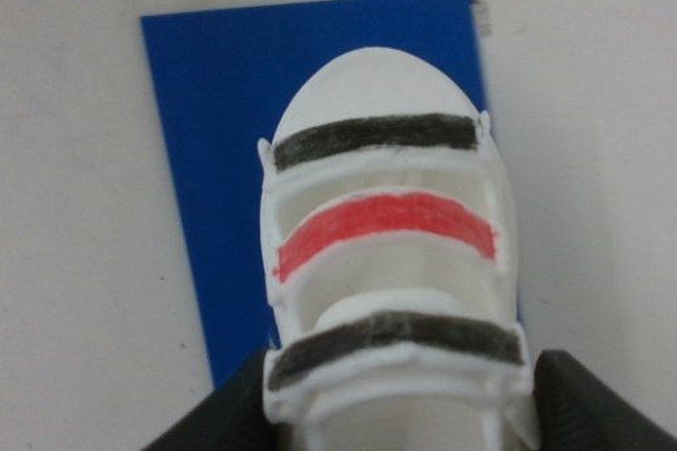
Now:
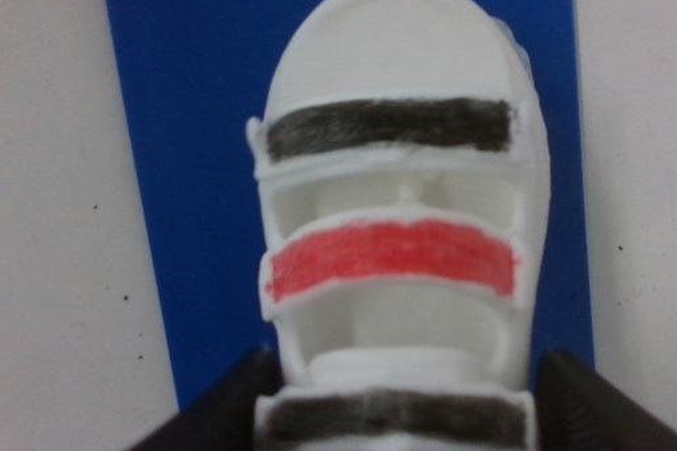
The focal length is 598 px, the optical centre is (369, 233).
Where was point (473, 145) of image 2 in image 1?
moved
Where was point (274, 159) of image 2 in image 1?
moved
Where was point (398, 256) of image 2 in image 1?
moved
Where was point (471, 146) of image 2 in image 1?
moved
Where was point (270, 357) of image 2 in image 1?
on the gripper
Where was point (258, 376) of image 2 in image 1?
on the gripper
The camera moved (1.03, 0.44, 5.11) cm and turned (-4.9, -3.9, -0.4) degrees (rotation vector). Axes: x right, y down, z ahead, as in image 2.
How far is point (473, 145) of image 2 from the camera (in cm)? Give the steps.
Match in image 1: it moved, so can't triangulate
Estimated depth ≈ 9.3 cm
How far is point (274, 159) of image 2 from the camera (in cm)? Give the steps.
Match in image 1: it moved, so can't triangulate
Estimated depth ≈ 9.4 cm
